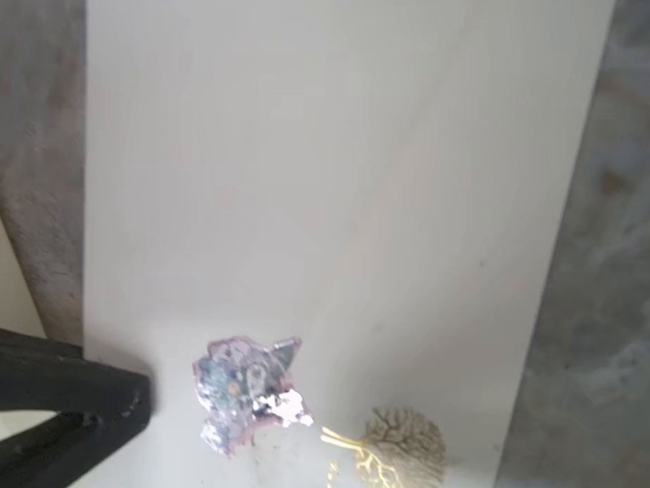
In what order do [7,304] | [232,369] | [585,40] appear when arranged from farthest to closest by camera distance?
[7,304] > [232,369] > [585,40]

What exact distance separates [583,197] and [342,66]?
55 mm

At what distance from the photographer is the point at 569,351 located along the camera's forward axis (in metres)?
0.102

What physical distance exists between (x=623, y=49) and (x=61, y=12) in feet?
0.464

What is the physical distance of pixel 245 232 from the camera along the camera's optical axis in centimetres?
12.1

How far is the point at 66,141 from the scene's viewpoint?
140 mm

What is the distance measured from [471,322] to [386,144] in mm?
41

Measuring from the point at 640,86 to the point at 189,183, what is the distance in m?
0.097

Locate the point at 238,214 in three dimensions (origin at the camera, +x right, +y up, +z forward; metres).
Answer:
(-0.023, 0.006, 0.121)

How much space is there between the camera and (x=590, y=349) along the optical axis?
0.331 ft

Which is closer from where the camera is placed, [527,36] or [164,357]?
[527,36]

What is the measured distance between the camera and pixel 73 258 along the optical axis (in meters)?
0.144

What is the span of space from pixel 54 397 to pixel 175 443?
0.041m

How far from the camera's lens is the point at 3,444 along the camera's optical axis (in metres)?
0.117

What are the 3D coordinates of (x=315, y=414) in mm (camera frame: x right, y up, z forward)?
(-3, -42, 121)

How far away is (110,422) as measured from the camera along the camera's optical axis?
0.118 meters

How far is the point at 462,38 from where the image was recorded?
0.103m

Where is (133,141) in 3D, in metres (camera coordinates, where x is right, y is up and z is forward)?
(-0.054, 0.026, 0.126)

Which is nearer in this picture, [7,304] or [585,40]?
[585,40]

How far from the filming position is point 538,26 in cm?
9.9

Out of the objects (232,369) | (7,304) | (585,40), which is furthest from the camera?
(7,304)

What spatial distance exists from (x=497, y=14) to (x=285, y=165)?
2.03 inches

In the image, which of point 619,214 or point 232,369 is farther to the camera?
point 232,369
